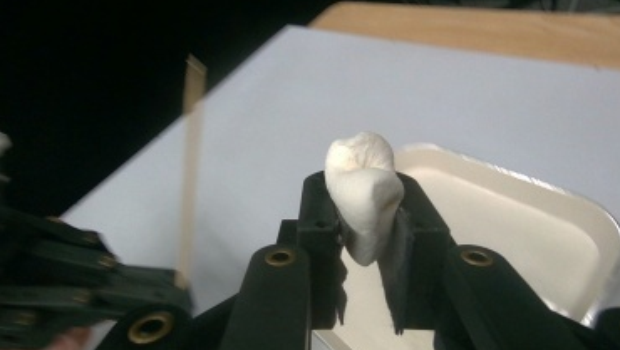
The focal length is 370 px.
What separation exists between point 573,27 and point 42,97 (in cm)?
81.3

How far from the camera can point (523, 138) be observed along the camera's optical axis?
253 millimetres

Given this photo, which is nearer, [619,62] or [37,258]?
[37,258]

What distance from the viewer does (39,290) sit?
0.558 ft

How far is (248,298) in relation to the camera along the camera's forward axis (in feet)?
0.20

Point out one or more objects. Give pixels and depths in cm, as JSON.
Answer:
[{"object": "skewer", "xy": [190, 173], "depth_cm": 39.9}]

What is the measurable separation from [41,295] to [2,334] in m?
0.02

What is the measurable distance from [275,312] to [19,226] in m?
0.19

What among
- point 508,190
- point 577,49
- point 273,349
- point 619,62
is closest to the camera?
point 273,349

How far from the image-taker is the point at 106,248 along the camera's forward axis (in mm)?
203

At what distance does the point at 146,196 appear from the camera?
1.331 ft

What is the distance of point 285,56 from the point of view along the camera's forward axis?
1.601 ft

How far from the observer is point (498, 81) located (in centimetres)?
29.9

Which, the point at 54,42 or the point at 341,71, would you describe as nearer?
the point at 341,71

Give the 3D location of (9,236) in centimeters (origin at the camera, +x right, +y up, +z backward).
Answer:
(-14.8, -3.1, -18.3)

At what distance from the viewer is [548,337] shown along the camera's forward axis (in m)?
0.05

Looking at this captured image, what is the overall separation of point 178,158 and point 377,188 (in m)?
0.39

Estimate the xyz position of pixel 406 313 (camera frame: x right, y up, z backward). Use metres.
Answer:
(0.021, -0.031, -0.079)
